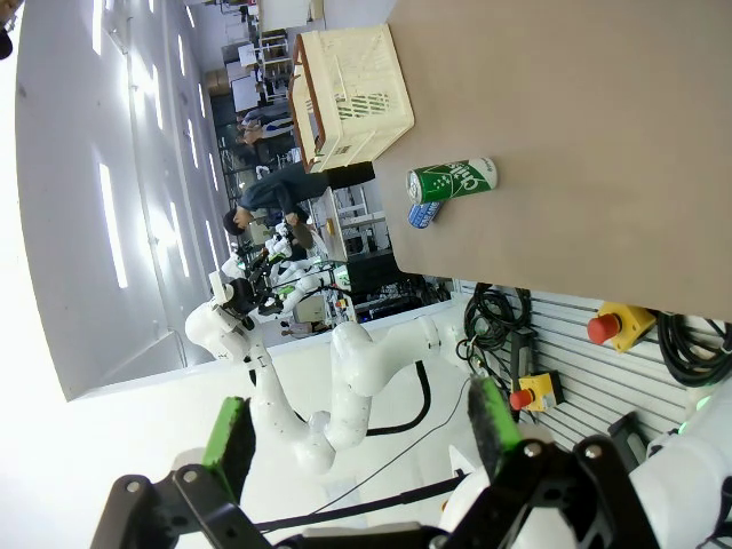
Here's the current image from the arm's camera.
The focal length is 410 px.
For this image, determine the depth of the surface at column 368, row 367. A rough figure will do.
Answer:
~0.97 m.
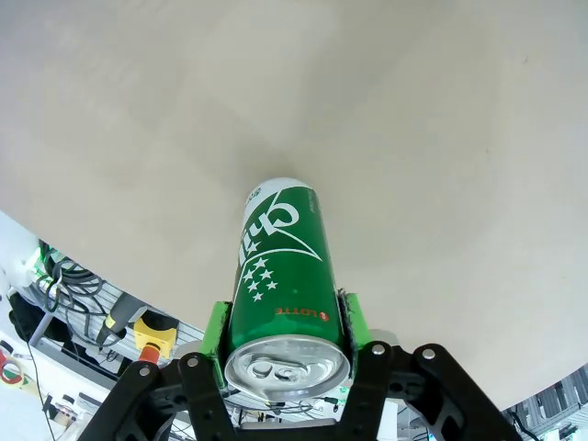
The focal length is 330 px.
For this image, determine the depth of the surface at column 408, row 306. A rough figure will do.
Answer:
~0.32 m.
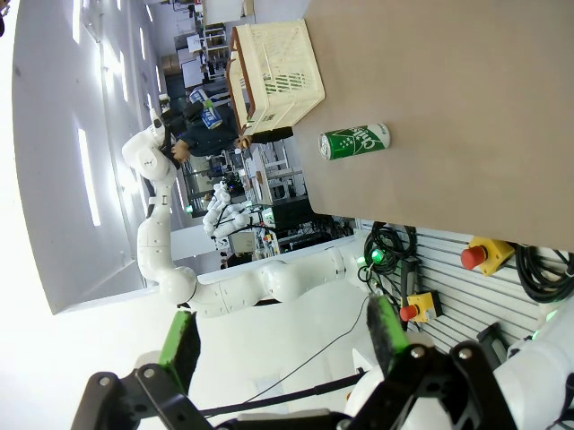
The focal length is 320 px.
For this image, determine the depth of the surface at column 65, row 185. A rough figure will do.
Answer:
~2.54 m.
